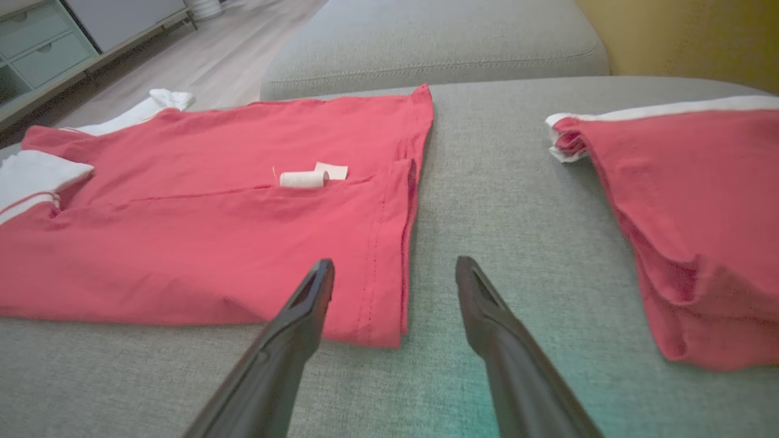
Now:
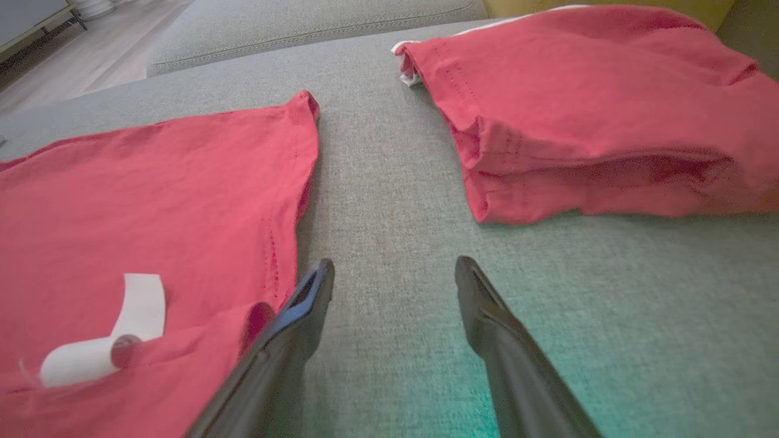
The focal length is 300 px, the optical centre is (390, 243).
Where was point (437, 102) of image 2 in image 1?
[618, 203]
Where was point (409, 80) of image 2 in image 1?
[565, 157]
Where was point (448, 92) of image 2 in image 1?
[633, 194]
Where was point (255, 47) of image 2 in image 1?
[367, 76]
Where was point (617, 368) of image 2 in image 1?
out of view
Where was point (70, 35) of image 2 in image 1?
[183, 33]
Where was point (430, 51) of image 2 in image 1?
[614, 144]
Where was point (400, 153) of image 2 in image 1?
[561, 247]
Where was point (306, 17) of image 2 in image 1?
[420, 51]
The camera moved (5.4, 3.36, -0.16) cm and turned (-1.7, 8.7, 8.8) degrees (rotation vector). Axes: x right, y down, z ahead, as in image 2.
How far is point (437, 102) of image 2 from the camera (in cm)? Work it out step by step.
Same point in image 1: (618, 203)
Lens distortion: small
With the camera's turn undone = (618, 203) rotated by (1.7, -8.7, -8.8) degrees = (546, 170)
Parallax in x = 546 - 437 = 109 px
Pixels from centre = 546 - 390 = 156 px
Depth = (focal length * move right - pixels from centre * move ahead) / parallax = (300 * 5.4 - 156 * (-0.16)) / 109 = (1620 - (-24.96)) / 109 = 1644.96 / 109 = 15.1 cm
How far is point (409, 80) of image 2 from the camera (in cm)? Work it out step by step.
Same point in image 1: (565, 157)
Lens distortion: small
With the camera's turn undone = (565, 157) rotated by (1.7, -8.7, -8.8) degrees = (496, 133)
Parallax in x = 496 - 409 = 87 px
Pixels from centre = 496 - 390 = 106 px
Depth = (focal length * move right - pixels from centre * move ahead) / parallax = (300 * 5.4 - 106 * (-0.16)) / 87 = (1620 - (-16.96)) / 87 = 1636.96 / 87 = 18.8 cm
